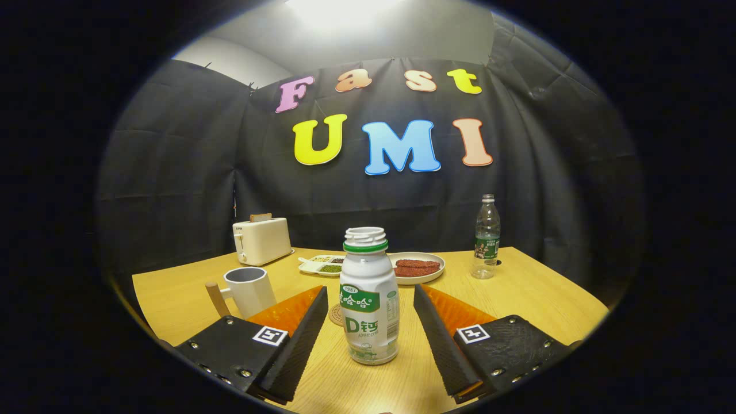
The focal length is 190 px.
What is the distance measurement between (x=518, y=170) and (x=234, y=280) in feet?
3.532

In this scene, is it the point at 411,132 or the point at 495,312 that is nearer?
the point at 495,312

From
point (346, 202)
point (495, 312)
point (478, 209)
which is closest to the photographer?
point (495, 312)

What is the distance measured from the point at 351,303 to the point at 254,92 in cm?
181.4

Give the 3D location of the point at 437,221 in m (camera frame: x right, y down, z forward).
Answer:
(0.293, 0.034, 0.820)

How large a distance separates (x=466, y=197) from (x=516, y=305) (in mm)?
629

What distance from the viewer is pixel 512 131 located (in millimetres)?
643

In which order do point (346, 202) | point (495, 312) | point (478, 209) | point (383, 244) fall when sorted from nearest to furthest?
point (383, 244), point (495, 312), point (478, 209), point (346, 202)

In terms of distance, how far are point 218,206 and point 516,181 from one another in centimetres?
176.6

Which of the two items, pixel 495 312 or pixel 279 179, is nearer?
pixel 495 312

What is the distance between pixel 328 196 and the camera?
0.931m

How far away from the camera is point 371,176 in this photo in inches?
34.14

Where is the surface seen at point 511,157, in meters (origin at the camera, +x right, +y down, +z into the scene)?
(0.656, -0.311, 0.675)

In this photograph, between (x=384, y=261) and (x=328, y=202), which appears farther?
(x=328, y=202)

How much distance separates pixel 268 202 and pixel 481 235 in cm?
110.7

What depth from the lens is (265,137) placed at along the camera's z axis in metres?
1.009

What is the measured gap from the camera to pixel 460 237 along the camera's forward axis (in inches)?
31.56

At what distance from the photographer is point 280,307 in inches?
3.87

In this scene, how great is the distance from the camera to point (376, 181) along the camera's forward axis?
2.832 feet

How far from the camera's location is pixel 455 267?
49.4 centimetres

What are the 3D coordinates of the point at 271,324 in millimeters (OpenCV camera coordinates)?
(-57, 71, 78)

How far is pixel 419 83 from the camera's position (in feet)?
2.454

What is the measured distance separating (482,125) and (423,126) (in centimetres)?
30.4
